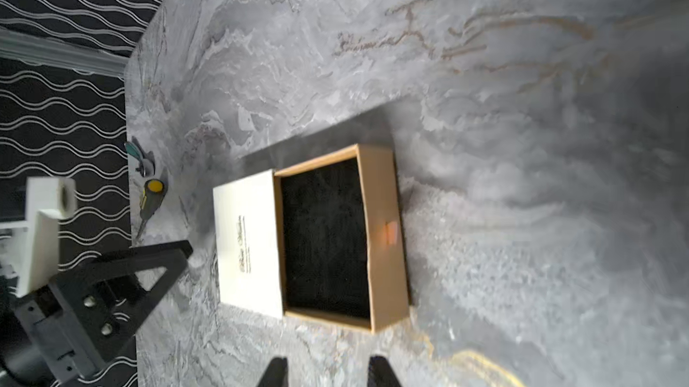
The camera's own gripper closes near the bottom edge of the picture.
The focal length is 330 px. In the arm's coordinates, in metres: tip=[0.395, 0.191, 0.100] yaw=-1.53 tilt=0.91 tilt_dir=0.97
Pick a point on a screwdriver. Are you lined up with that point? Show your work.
Screwdriver: at (155, 190)
Where the gripper would land, going straight down: (466, 307)
Error right in the picture ≈ -0.439 m
Error up in the picture ≈ 0.060 m
Picture right, in the arm's axes = (cos(yaw), sin(yaw)) = (cos(-1.53), sin(-1.53)) = (0.041, -0.999)
Picture up, in the arm's axes = (-sin(yaw), cos(yaw)) = (0.999, 0.041)
Move = error right × picture right + error up × picture up = -0.439 × (0.041, -0.999) + 0.060 × (0.999, 0.041) = (0.042, 0.441) m
Target = tip + move = (0.395, 0.191) + (0.042, 0.441) = (0.437, 0.632) m
Length of the move = √(0.042² + 0.441²) = 0.443 m
Lined up (within 0.02 m)? 0.443 ≥ 0.02, so no
